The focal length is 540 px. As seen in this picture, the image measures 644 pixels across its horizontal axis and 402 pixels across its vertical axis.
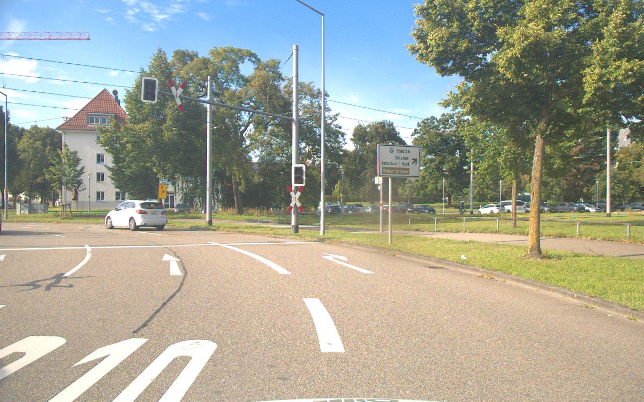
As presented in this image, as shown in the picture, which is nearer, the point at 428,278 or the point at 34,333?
the point at 34,333

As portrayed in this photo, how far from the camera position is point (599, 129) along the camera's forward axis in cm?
1329

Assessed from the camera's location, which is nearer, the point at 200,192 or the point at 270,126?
the point at 270,126

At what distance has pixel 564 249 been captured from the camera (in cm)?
1680

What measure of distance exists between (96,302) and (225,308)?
1.99 meters

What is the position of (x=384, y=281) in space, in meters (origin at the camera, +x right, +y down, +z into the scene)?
(1.13, 1.57, 10.68)

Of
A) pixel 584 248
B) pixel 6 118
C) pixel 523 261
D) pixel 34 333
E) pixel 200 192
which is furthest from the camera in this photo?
pixel 200 192

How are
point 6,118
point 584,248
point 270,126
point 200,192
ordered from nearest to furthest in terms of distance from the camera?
point 584,248 < point 6,118 < point 270,126 < point 200,192

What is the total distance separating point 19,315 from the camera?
698 cm

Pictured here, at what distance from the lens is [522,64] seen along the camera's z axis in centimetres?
1296

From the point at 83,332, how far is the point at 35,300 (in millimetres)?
2215

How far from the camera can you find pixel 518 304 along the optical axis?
27.2 feet

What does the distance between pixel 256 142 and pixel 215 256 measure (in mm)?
38737

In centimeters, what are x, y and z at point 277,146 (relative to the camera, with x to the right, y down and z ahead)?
(-488, -474, 5267)

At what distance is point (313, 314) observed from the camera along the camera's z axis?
746 cm

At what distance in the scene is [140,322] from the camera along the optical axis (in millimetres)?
6658

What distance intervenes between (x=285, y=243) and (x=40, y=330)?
47.9 ft

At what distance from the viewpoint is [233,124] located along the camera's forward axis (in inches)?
1569

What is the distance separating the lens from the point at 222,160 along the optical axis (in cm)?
4234

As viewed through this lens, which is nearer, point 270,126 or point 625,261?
point 625,261

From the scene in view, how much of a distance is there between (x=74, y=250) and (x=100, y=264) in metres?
4.56

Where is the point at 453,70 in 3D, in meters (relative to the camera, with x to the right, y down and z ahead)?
(3.31, -3.18, 14.15)

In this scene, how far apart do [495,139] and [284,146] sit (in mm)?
31369
